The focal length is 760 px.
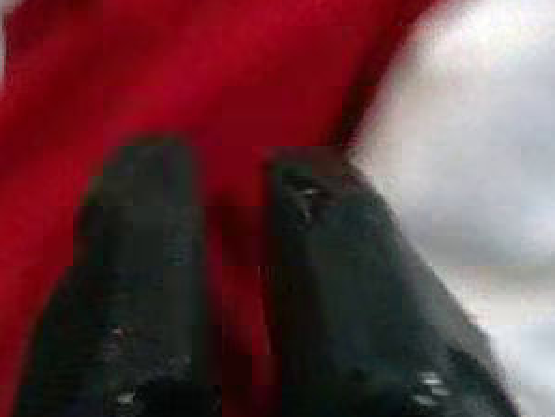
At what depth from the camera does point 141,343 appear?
6.2 centimetres

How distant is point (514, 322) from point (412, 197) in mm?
21

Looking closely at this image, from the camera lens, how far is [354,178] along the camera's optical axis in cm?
8.4

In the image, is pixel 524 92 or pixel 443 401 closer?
pixel 443 401

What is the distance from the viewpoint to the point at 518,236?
0.104 meters

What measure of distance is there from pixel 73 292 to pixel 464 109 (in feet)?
0.196

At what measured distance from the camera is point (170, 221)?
7.4 centimetres

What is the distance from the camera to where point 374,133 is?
11.2cm

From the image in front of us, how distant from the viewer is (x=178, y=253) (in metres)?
0.070

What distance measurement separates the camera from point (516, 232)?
103 millimetres

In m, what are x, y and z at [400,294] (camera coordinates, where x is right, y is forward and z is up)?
(0.010, 0.069, -0.007)

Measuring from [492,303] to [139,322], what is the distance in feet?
0.189

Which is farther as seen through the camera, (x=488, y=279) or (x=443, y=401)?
(x=488, y=279)

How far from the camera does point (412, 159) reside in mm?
104

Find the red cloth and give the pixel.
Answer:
[182, 23]

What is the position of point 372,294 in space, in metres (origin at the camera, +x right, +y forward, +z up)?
(0.008, 0.069, -0.007)
